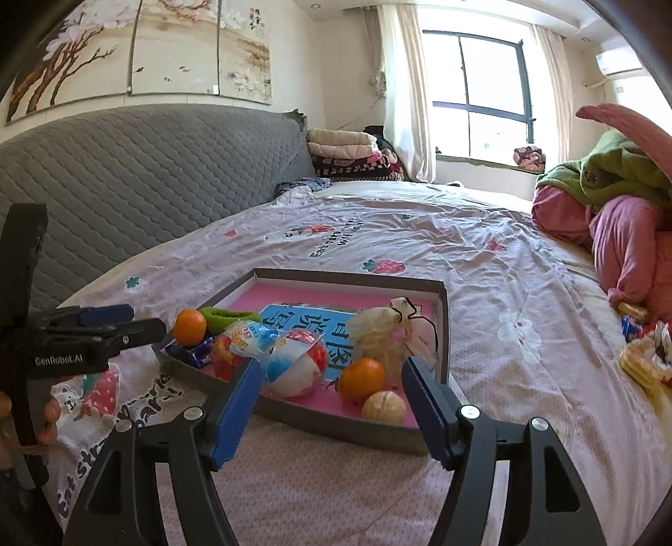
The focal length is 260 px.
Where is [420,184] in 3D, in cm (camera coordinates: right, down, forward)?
(55.7, -70.0, 148.0)

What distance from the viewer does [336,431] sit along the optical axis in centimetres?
17.0

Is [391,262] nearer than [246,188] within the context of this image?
Yes

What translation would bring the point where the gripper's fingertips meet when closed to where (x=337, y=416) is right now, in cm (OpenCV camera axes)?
(0.2, 4.6, 3.2)

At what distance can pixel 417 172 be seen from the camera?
2.255 metres

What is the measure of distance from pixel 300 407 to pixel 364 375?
56 millimetres

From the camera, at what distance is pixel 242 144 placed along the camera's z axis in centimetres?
108.8

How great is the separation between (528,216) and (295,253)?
79.8cm

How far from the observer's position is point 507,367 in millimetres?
207

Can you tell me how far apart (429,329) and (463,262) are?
0.275 meters

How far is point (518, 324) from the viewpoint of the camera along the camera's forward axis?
27.5cm

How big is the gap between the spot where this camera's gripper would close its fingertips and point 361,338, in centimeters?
10.4

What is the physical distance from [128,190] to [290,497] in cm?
91.7

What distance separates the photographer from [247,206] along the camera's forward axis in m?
1.153

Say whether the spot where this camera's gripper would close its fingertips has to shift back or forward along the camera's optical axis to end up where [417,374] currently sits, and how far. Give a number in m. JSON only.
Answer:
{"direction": "back", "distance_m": 0.030}

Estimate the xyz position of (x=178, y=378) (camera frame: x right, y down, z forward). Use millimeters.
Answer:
(-172, 94, 239)

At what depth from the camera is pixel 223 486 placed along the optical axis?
0.136 metres

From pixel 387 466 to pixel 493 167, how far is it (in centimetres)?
298.9

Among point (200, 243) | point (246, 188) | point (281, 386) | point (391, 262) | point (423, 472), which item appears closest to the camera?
point (423, 472)

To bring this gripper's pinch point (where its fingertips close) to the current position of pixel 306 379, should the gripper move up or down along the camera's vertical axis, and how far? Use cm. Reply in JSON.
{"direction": "down", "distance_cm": 3.0}

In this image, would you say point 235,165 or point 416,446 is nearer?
point 416,446

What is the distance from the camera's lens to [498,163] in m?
2.088

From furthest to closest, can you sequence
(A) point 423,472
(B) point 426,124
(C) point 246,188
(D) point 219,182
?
(B) point 426,124, (C) point 246,188, (D) point 219,182, (A) point 423,472

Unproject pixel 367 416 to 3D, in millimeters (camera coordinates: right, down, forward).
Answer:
(24, 86, 167)

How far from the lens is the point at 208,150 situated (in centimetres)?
89.3

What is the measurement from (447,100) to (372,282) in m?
3.494
